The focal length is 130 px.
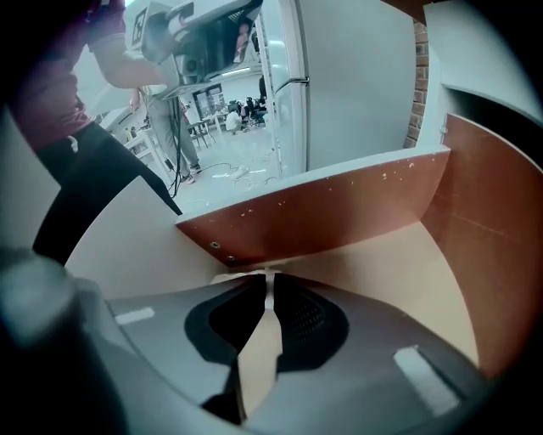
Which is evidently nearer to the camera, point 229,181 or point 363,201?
point 363,201

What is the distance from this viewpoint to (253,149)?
1868 millimetres

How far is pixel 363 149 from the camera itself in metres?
0.425

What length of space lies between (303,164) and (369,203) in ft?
1.318

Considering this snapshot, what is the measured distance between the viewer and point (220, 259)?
148 millimetres

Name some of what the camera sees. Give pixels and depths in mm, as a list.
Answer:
- brown drawer wall (339,213): 97 mm

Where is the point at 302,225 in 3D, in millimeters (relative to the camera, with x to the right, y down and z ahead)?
(27, 10, 106)

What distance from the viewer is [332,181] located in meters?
0.076

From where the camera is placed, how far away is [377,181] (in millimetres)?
74

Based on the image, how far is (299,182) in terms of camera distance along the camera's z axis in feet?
0.259

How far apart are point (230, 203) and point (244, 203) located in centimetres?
1.1

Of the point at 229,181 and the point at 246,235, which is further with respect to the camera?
the point at 229,181

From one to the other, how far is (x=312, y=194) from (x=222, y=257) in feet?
0.403

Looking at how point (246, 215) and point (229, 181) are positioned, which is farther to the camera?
point (229, 181)

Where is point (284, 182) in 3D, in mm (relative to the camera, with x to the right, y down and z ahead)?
(9, -21, 83)

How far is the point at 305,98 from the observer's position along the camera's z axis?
0.965 ft

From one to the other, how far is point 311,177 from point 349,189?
29 millimetres

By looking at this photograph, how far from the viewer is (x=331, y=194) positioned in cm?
8.4
